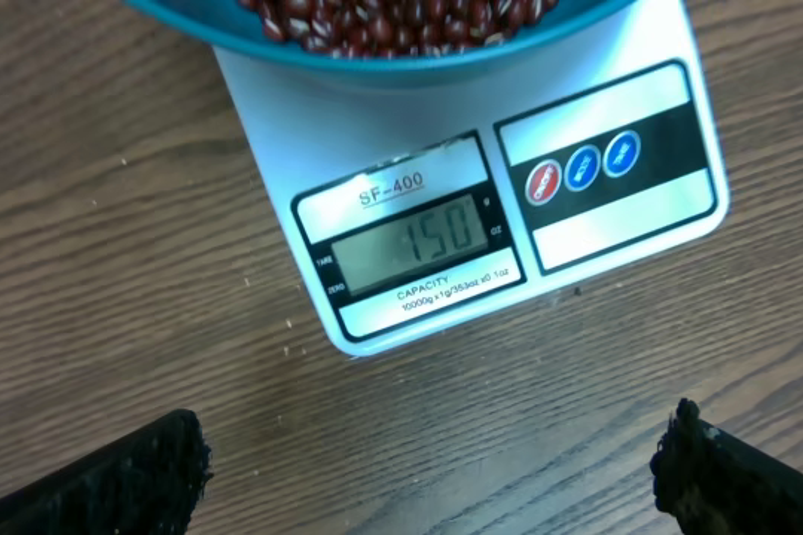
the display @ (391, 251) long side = 51 millimetres.
